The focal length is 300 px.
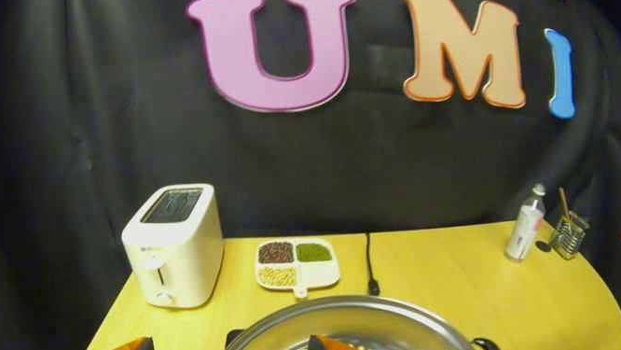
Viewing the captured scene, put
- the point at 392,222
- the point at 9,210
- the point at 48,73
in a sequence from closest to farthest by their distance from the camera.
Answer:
the point at 9,210 → the point at 48,73 → the point at 392,222

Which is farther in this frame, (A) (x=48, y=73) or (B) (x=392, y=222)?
(B) (x=392, y=222)

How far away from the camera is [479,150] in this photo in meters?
0.617

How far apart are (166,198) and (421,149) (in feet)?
1.767

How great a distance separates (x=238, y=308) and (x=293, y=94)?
44.9cm

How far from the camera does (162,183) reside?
594 millimetres

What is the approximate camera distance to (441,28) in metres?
0.485

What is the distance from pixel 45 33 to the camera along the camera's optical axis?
37.4cm

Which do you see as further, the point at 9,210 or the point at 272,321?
the point at 9,210

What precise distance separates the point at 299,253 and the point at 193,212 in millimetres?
243

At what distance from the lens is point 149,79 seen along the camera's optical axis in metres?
0.509

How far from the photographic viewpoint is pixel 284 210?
2.135 feet

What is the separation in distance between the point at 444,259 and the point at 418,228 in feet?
0.401

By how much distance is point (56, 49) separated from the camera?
1.363 ft

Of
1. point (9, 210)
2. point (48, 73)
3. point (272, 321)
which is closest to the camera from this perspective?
point (272, 321)

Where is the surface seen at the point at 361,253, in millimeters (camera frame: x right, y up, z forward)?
(115, -184, 615)

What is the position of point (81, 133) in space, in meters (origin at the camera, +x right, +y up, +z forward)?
(-0.489, 0.124, 0.509)

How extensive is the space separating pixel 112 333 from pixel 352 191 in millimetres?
562

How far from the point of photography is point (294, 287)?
48.5 centimetres

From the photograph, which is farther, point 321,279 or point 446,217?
point 446,217

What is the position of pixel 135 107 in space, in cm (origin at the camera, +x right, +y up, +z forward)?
(-34.6, 17.1, 52.4)

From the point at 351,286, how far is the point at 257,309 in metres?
0.180

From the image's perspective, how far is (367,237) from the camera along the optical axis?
66.8 cm
